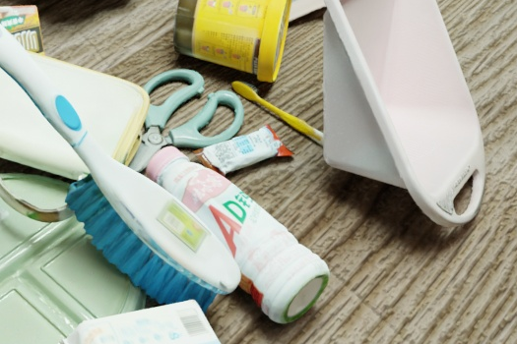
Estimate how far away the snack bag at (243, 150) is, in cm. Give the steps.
Edges: (200, 163), (281, 140)
Actual span: about 8.4 cm
Span in the image = sqrt((281 - 200)^2 + (163 - 140)^2) = 84 px
Focal length: about 900 px
Distance from the camera = focal length * actual span / span in the image = 900 * 8.4 / 84 = 90.0 cm
